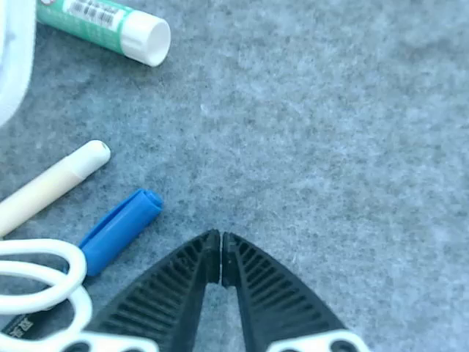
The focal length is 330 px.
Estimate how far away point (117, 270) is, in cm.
14.0
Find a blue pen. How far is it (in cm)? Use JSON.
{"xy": [118, 229], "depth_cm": 13.5}
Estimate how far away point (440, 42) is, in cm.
14.5
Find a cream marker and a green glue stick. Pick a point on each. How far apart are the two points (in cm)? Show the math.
Cream marker: at (51, 184), depth ~ 14.0 cm
Green glue stick: at (103, 25), depth ~ 14.0 cm
Offset across the image ~ 7.1 cm
Depth offset = 14.0 - 14.0 = 0.0 cm
Distance = sqrt(offset across the image**2 + depth offset**2) = sqrt(7.1**2 + 0.0**2) = 7.1 cm
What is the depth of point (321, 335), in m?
0.076
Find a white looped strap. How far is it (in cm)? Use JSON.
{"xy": [37, 275], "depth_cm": 12.8}
